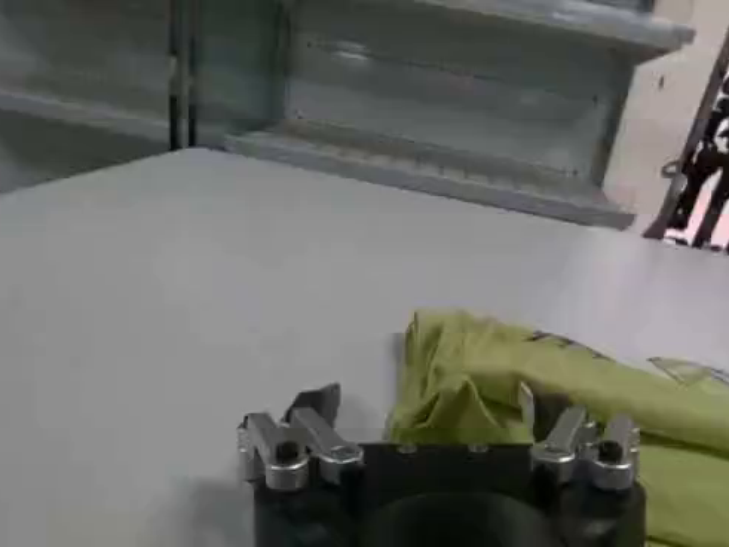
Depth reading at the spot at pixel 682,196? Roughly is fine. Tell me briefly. Depth: 118 cm.
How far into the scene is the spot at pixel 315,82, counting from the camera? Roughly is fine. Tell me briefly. About 136 cm.
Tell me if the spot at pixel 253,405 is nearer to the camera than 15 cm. No
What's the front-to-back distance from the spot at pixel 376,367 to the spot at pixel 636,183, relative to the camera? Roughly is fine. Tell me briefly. 106 cm.
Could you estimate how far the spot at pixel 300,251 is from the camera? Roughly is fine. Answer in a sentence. Its depth is about 38 cm.
